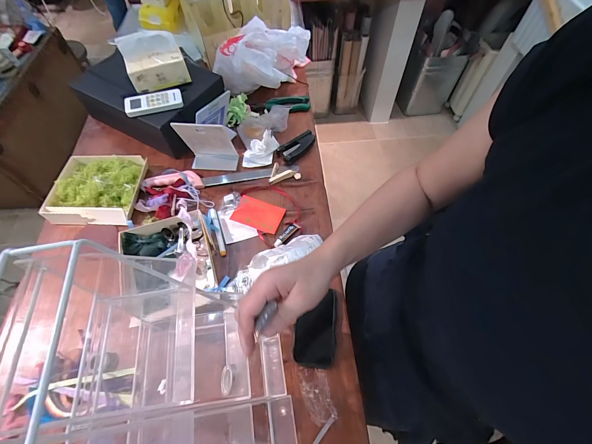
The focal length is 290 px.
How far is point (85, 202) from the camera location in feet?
2.217

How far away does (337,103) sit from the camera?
1.994m

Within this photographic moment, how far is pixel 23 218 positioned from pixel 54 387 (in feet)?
5.449

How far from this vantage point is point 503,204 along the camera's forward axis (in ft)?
0.844

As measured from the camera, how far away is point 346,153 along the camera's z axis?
1947 mm

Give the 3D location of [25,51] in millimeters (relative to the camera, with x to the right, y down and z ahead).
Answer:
(-1513, -952, 1646)

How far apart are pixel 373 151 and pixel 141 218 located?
5.256 feet

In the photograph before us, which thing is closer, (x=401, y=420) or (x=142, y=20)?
(x=401, y=420)

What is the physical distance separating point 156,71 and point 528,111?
0.805 m

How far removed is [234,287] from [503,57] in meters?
1.864

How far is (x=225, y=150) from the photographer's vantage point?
30.39 inches

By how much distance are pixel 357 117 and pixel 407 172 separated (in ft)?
5.713

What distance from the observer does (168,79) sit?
0.777 m

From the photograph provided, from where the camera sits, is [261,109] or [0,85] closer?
[261,109]

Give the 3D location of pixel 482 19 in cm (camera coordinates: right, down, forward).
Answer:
(107.9, -117.5, 170.6)

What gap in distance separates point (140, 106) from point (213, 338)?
1.911 feet

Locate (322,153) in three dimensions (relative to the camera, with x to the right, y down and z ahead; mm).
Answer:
(178, -454, 1945)

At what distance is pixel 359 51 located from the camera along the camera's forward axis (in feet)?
5.641

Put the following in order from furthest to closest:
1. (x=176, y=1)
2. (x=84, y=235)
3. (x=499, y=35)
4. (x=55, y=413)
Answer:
1. (x=499, y=35)
2. (x=176, y=1)
3. (x=84, y=235)
4. (x=55, y=413)

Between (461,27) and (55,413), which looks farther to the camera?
(461,27)

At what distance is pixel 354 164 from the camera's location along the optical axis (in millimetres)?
1918

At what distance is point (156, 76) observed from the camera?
763 millimetres

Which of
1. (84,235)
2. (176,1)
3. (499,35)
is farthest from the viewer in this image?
(499,35)
